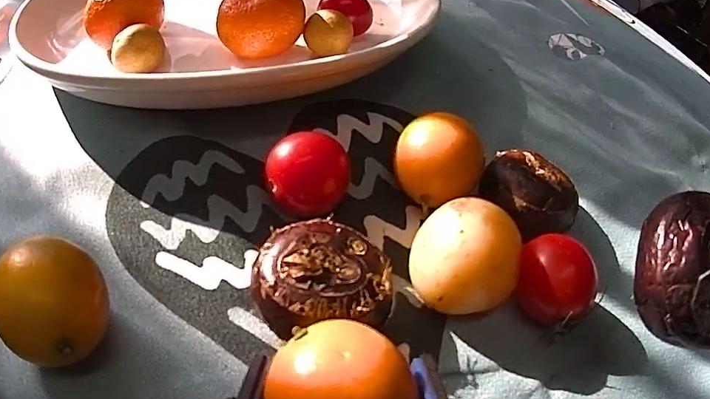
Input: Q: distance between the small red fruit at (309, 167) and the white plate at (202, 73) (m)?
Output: About 0.055m, straight-line.
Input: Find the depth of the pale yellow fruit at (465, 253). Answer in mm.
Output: Around 129mm.
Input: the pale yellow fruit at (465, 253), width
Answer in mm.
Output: I'd put it at 35mm.
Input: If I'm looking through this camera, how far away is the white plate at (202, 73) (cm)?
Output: Approximately 15.3cm.
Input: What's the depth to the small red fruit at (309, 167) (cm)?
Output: About 15.3cm.
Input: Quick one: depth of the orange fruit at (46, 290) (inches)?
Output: It's roughly 4.1in from the lens.
